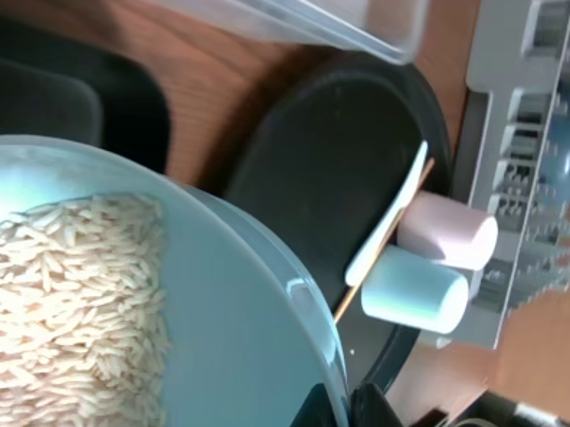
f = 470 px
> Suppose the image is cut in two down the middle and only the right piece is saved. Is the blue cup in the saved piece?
yes
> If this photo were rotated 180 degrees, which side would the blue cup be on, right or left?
left
